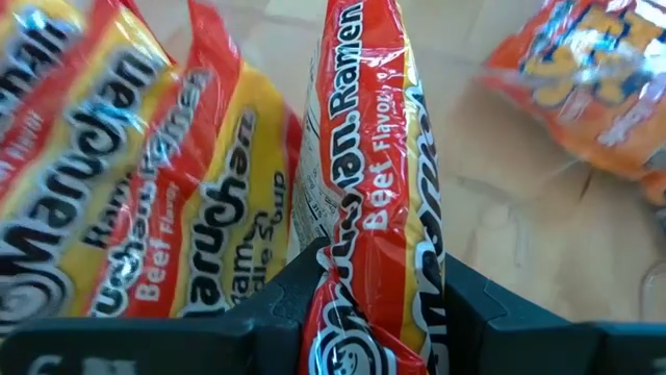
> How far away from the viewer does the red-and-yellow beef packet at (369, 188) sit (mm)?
74 millimeters
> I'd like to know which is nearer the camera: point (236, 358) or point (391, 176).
Point (236, 358)
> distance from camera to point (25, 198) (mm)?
87 millimeters
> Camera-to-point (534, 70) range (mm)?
223 millimeters
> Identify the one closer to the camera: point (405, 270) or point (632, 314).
Point (405, 270)
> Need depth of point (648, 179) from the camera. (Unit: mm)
195 millimeters
